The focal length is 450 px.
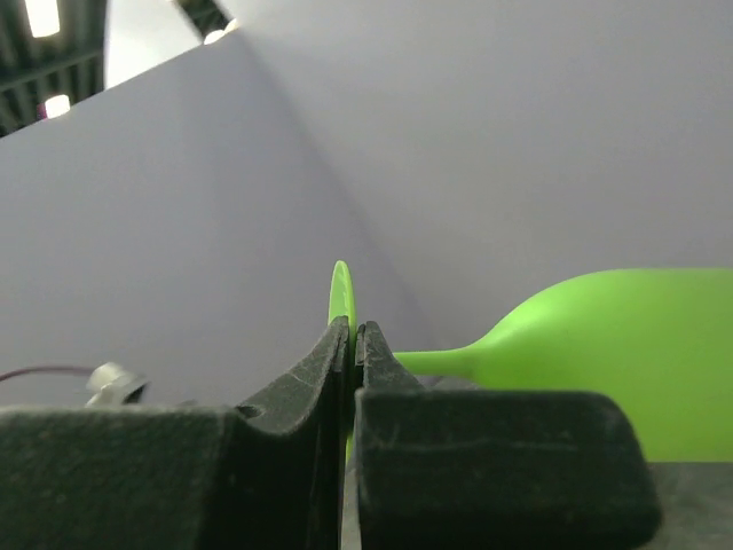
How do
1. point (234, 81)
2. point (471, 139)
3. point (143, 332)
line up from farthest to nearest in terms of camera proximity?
point (234, 81) → point (143, 332) → point (471, 139)

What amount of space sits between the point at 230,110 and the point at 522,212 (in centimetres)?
60.4

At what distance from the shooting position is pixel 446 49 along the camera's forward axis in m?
0.573

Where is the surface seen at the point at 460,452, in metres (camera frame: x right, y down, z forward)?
(0.006, 0.013, 0.032)

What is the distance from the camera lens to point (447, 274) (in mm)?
892

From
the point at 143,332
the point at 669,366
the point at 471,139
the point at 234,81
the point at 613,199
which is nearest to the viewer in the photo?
the point at 669,366

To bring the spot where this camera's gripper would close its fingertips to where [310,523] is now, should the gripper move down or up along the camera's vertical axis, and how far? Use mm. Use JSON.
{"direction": "down", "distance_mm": 18}

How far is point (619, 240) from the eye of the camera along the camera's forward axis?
55.7 centimetres

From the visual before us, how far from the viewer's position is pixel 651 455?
0.532 feet

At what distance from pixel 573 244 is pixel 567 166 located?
0.119 metres

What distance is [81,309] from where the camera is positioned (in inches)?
29.63

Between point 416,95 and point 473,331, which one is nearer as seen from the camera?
point 416,95

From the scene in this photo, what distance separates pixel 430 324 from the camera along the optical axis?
1.085 m

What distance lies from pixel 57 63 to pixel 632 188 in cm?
328.2

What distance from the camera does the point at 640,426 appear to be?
158mm

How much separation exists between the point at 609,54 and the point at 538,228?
257 millimetres

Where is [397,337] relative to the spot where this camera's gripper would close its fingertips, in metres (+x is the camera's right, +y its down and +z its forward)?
(0.057, 0.137, 0.910)

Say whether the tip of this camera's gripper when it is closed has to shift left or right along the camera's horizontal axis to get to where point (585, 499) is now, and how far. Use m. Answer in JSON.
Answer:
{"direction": "right", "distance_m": 0.017}

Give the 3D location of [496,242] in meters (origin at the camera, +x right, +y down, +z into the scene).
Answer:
(0.197, -0.048, 0.731)

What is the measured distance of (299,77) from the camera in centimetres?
85.2

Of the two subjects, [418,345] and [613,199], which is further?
[418,345]

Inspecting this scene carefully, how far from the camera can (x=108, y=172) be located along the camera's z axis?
78.5 cm

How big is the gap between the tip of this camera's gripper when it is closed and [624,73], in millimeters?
434

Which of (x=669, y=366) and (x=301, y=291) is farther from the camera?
(x=301, y=291)

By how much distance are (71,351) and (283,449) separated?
0.863m

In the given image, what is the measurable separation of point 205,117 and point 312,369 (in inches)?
35.18

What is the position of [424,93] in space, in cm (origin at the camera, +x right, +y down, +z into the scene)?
(7.1, -25.7, 64.6)
